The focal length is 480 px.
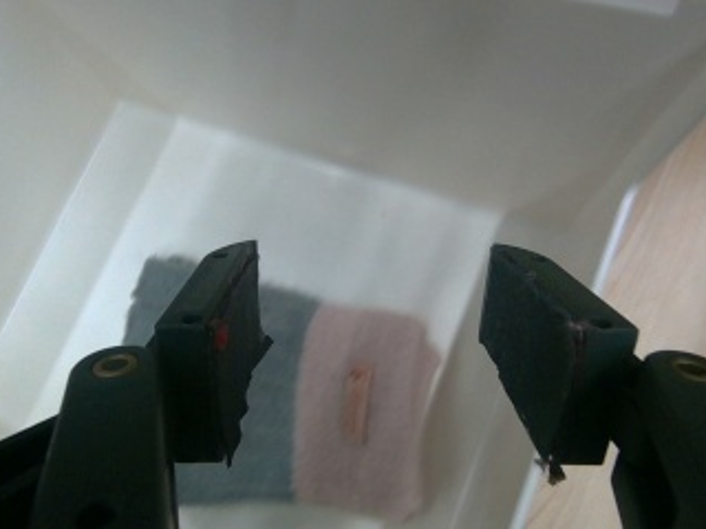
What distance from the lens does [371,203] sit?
0.246 meters

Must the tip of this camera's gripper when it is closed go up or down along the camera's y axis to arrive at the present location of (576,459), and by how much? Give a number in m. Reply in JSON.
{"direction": "down", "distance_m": 0.026}

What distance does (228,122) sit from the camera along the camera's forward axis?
26.3 centimetres

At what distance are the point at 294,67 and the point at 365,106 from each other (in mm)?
33

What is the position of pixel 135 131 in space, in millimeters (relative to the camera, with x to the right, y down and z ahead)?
(-135, -83, 287)

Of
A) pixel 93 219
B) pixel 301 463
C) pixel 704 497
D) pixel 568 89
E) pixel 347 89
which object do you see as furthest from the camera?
pixel 93 219

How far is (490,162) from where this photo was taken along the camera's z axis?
7.78 inches

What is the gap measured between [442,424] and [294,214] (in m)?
0.126

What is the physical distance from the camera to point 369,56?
0.554 feet

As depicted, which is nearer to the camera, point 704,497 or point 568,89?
point 704,497

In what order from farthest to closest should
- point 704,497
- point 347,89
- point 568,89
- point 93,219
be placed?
point 93,219
point 347,89
point 568,89
point 704,497

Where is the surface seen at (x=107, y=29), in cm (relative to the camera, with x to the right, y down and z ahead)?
(-11.8, -11.3, 22.2)

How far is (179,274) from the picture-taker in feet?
0.834

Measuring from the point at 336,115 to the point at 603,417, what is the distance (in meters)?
0.170

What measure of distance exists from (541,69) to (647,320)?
0.131 meters

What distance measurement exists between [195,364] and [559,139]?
5.87 inches

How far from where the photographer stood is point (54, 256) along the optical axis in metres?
0.272

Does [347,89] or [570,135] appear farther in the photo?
[347,89]

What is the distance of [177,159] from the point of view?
0.905ft

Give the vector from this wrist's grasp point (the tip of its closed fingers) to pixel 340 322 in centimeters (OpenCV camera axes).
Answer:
(-1.0, 2.2, 11.8)

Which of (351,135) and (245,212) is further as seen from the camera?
(245,212)

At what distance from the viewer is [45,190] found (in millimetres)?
265

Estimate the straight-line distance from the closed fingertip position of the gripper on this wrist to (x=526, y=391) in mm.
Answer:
40

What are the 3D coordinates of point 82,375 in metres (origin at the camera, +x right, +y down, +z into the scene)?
(-0.039, 0.016, 0.067)

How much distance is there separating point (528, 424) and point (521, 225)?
0.156 metres

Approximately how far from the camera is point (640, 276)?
0.221m

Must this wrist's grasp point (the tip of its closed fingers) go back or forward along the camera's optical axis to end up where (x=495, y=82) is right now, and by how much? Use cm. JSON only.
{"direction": "forward", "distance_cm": 4.4}
